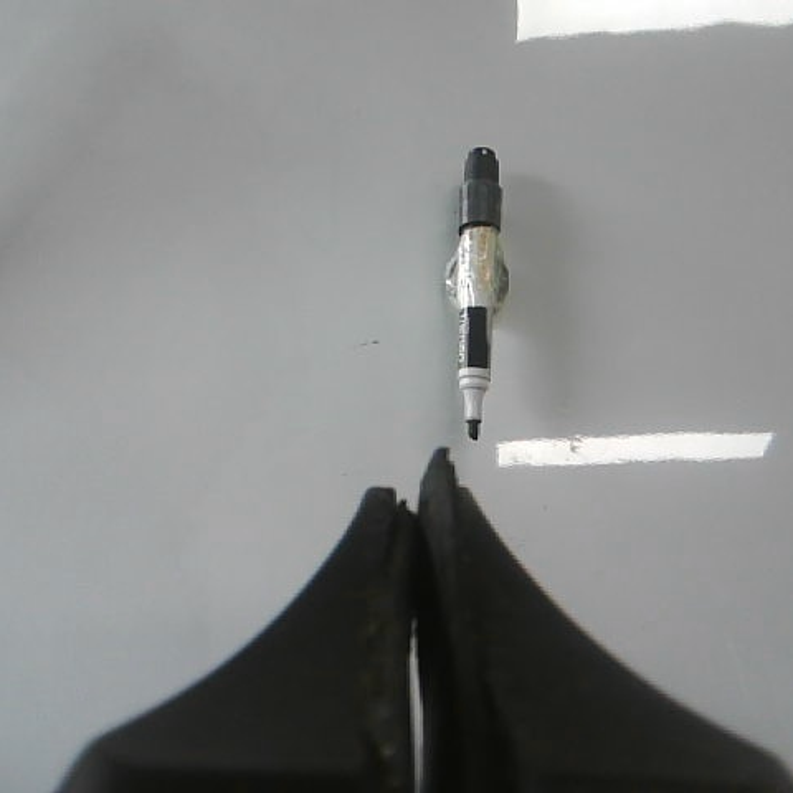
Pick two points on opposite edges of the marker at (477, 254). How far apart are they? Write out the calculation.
True span: about 13.5 cm
Opposite edges: (477, 149), (477, 438)
Span in pixels = 438 - 149 = 289 px
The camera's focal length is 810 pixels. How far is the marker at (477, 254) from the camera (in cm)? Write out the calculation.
Depth = focal length * true span / span in pixels = 810 * 13.5 / 289 = 37.8 cm
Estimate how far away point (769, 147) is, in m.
0.395
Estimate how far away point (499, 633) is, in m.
0.080
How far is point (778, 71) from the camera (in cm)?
40.3
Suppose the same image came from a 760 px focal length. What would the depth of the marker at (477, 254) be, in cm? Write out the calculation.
Depth = focal length * true span / span in pixels = 760 * 13.5 / 289 = 35.5 cm
